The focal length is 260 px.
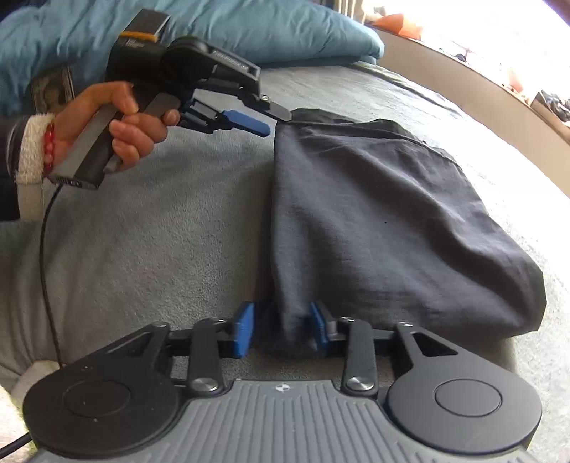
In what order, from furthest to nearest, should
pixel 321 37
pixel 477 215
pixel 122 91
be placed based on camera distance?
pixel 321 37
pixel 477 215
pixel 122 91

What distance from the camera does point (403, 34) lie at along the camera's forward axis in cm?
102.8

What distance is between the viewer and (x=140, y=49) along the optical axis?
16.7cm

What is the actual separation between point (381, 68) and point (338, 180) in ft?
2.352

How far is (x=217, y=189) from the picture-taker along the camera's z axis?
233 millimetres

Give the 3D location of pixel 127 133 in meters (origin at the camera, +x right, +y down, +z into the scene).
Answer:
(-0.135, -0.098, 0.190)

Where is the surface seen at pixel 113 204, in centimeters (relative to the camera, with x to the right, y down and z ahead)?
(-15.4, -3.8, 20.7)

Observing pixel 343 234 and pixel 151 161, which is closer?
pixel 343 234

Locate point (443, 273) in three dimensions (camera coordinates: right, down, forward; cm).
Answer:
(11.4, 1.9, 16.6)

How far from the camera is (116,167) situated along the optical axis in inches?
7.80

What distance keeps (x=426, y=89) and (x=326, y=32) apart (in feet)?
1.139

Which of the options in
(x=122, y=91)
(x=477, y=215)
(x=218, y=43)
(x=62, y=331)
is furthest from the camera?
(x=218, y=43)

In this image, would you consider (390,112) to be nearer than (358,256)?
No

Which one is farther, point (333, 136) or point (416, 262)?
point (333, 136)

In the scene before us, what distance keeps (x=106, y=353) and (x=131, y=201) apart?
18.6 cm

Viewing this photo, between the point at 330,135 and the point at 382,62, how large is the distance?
4.569ft

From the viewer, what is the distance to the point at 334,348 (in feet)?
0.300

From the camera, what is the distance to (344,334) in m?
0.094

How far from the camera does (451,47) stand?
4.010ft

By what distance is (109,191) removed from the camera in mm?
217

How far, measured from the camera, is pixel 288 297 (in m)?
0.143

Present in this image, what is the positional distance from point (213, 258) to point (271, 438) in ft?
0.515

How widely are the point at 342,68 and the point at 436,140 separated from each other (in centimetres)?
36.7
